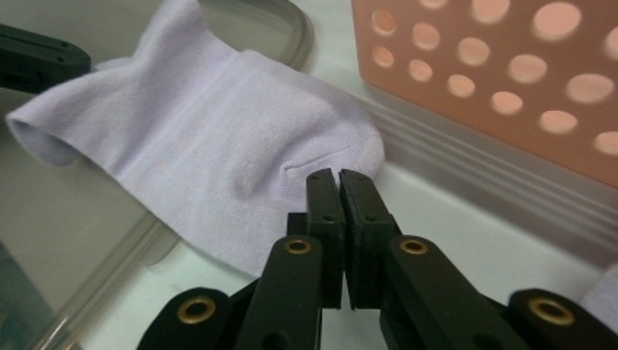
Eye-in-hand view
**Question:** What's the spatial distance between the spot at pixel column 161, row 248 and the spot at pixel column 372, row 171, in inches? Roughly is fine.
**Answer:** Roughly 3 in.

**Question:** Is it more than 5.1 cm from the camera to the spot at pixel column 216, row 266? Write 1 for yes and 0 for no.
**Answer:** 1

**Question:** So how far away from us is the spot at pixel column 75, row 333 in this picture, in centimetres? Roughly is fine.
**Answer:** Estimated at 12 cm.

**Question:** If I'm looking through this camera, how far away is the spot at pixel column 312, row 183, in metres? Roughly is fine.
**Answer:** It's about 0.09 m away.

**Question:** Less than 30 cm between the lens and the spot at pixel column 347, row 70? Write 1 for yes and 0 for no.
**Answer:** 1

